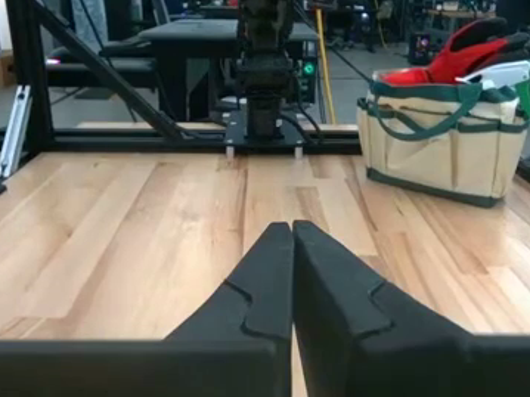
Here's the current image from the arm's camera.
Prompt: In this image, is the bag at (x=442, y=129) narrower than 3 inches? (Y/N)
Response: N.

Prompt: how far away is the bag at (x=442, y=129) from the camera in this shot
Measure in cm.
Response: 55.6 centimetres.

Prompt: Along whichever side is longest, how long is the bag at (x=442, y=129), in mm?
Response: 195 millimetres.

